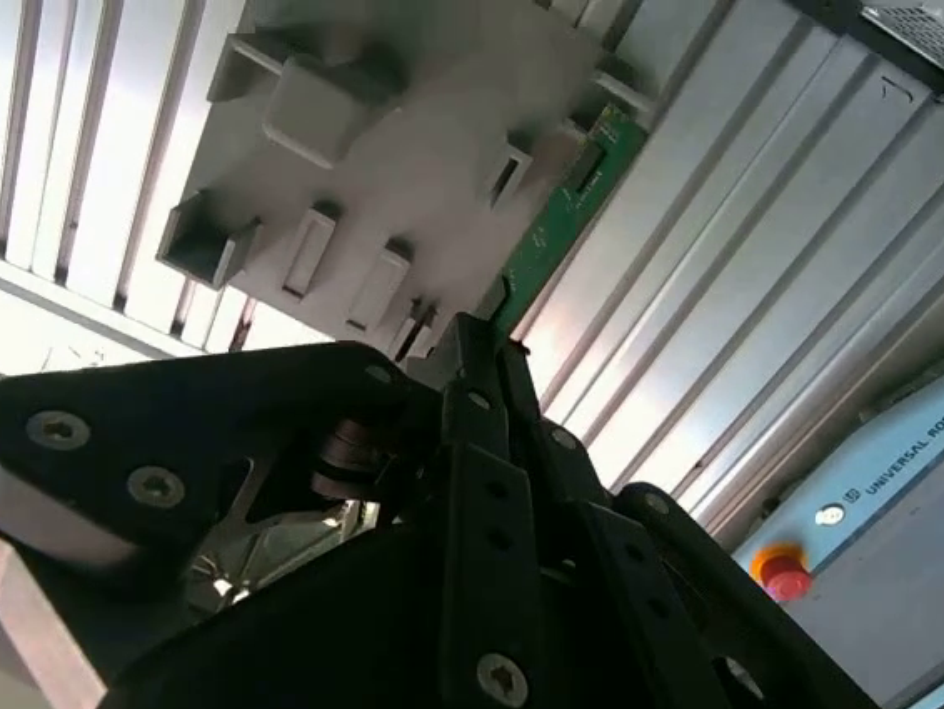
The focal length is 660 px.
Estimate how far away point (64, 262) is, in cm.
42.4
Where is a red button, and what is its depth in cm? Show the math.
Location: (784, 576)
Edge pixels: (771, 557), (798, 597)
Apparent size = sqrt((798 - 771)^2 + (597 - 557)^2) = 48 px
Actual size: about 3.0 cm
Distance from the camera = focal length * actual size / apparent size = 660 * 3.0 / 48 = 41.2 cm
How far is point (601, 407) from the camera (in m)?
0.44
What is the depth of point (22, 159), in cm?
38.8
